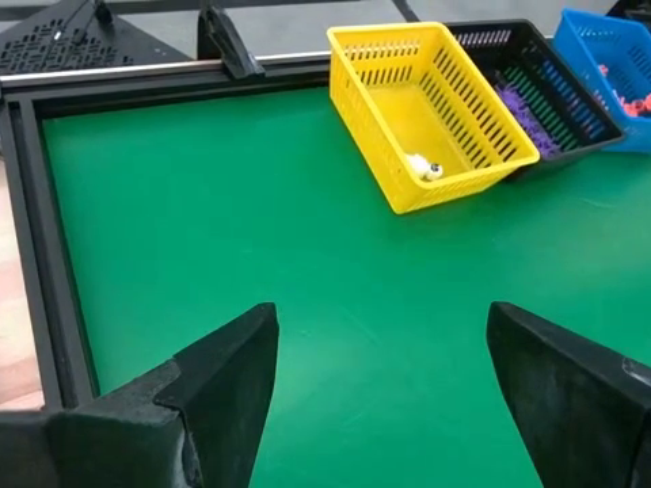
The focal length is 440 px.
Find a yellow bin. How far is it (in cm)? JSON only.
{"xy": [418, 103], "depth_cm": 38.5}
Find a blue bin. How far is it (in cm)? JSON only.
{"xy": [597, 39], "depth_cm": 46.5}
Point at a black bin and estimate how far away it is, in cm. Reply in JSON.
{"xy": [518, 61], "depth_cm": 42.2}
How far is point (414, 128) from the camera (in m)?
0.369
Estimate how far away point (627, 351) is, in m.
0.325
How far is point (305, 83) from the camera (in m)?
0.358
